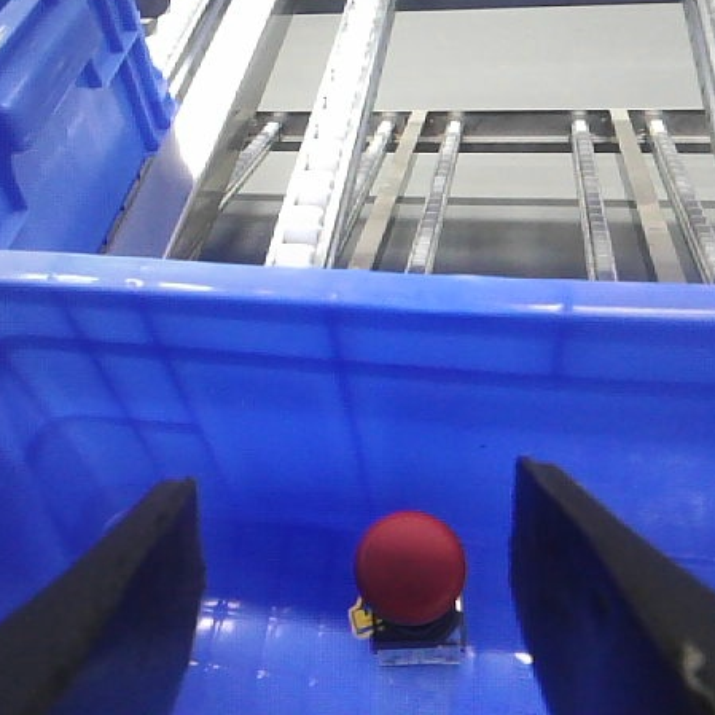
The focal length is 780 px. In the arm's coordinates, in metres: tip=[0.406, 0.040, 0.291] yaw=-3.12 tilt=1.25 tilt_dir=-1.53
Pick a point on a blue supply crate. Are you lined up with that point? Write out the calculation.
Blue supply crate: pixel (2, 102)
Going straight down, the gripper lands: below the picture
Offset right in the picture ≈ -0.165 m
Offset up in the picture ≈ 0.284 m
Picture right, in the arm's axes = (cos(yaw), sin(yaw)) = (cos(-3.12), sin(-3.12)) = (-1.000, -0.022)
Picture up, in the arm's axes = (-sin(yaw), cos(yaw)) = (0.022, -1.000)
Move = offset right · picture right + offset up · picture up = -0.165 · (-1.000, -0.022) + 0.284 · (0.022, -1.000) = (0.171, -0.280) m
Target = tip + move = (0.406, 0.040) + (0.171, -0.280) = (0.577, -0.240) m
Distance to move = √(0.171² + (-0.280)²) = 0.328 m
Lined up (within 0.02 m)? 0.328 ≥ 0.02, so no
